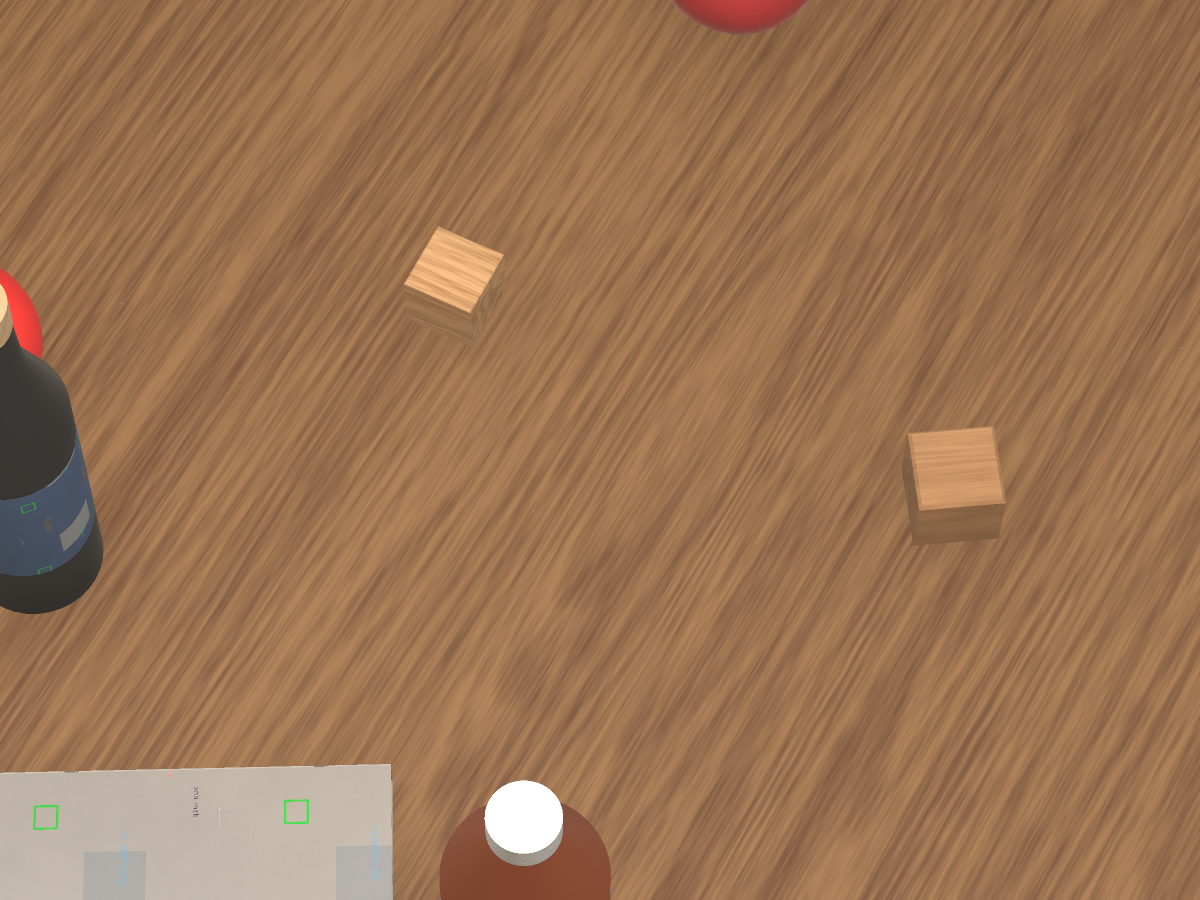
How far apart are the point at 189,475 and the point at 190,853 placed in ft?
0.625

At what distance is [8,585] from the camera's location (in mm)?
1787

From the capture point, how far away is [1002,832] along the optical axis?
1.768m

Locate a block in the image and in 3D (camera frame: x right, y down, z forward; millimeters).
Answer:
(953, 485), at (157, 16, 1801)

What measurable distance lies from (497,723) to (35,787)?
8.02 inches

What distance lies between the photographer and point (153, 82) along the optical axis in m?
1.938

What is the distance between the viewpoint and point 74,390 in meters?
1.863

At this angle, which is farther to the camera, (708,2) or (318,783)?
(708,2)

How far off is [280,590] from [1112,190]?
17.28 inches

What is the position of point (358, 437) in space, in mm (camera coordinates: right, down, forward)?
(-110, -6, 1853)

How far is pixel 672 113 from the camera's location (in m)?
1.933

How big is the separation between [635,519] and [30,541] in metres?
0.276

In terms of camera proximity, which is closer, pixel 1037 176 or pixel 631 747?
pixel 631 747

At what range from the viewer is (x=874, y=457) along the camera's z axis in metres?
1.850

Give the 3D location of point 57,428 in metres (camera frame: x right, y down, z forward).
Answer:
(-0.227, -0.009, 1.692)

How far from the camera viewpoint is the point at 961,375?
1870 millimetres

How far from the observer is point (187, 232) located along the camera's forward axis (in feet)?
6.237

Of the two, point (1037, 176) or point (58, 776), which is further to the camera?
point (1037, 176)
